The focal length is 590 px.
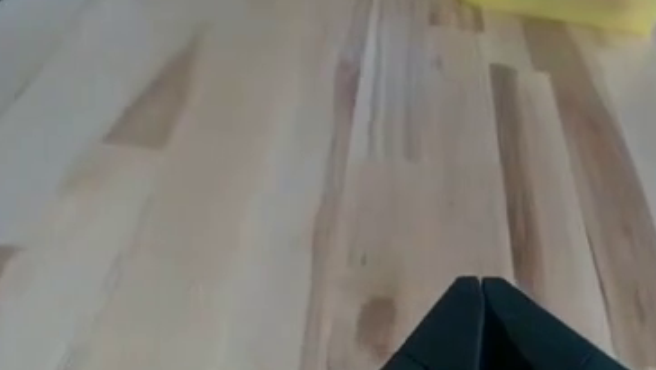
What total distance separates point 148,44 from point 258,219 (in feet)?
0.522

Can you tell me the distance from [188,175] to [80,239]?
57 mm

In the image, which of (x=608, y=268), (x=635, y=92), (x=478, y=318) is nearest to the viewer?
(x=478, y=318)

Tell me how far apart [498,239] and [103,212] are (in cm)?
18.9

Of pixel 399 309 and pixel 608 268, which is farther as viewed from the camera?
pixel 608 268

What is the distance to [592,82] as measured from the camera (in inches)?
15.60

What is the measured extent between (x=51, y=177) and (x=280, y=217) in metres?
0.108

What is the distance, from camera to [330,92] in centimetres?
36.4

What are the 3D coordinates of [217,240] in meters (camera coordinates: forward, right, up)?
(0.279, -0.049, -0.026)

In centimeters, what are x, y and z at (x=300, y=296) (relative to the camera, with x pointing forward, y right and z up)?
(26.0, -1.1, -4.9)

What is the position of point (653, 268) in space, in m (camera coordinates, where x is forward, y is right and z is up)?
(0.280, 0.170, -0.043)

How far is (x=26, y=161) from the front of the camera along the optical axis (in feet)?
1.009

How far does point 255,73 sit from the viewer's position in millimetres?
373

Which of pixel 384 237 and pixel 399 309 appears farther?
pixel 384 237

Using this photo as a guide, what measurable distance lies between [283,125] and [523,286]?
0.160 metres

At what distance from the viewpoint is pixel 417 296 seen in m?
0.262

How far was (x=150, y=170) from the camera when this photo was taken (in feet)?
1.013

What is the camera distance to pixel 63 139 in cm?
32.0

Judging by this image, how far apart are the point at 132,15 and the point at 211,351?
0.831 feet

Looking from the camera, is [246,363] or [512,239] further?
[512,239]

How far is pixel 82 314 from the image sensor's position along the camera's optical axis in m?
0.250

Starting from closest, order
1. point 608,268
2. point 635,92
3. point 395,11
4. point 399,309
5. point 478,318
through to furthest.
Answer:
point 478,318 < point 399,309 < point 608,268 < point 635,92 < point 395,11

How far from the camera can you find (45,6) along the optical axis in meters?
0.405
